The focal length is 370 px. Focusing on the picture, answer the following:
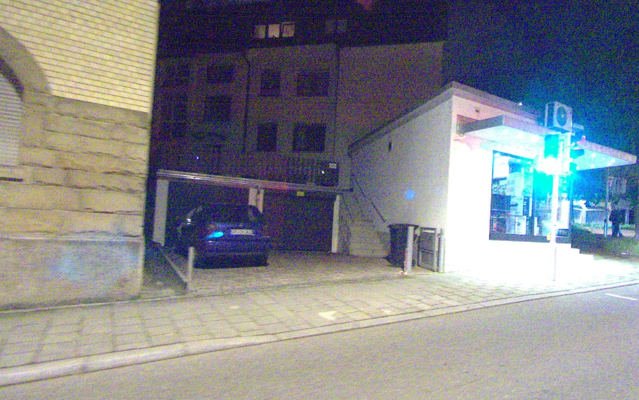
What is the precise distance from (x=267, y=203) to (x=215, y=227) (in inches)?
199

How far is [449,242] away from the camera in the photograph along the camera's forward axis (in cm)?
875

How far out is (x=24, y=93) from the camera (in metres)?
4.95

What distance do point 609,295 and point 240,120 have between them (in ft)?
54.2

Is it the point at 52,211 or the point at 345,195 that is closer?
the point at 52,211

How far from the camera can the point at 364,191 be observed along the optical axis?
1437 centimetres

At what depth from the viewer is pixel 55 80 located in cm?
512

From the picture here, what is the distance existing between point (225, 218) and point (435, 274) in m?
5.21

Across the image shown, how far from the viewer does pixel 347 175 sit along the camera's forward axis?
17.3m

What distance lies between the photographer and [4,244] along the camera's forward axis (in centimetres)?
480

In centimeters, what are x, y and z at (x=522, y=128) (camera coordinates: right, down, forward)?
(451, -153, 819)

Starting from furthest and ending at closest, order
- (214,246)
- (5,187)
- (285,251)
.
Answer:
(285,251)
(214,246)
(5,187)

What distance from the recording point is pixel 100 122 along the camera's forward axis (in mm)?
5373

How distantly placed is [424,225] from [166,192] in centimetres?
795

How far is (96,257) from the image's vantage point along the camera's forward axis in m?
5.28

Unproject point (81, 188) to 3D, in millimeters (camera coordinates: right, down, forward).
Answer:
(-3264, -154, 5251)

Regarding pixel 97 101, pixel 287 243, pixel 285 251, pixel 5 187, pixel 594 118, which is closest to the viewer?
pixel 5 187

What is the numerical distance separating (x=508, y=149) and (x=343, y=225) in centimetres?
568

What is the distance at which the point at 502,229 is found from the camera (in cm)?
969

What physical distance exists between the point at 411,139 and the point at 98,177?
7958 millimetres

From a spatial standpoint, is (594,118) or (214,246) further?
(594,118)

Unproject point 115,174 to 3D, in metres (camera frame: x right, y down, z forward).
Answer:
(-2.89, -0.35, 5.41)

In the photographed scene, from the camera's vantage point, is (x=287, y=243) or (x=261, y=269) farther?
(x=287, y=243)
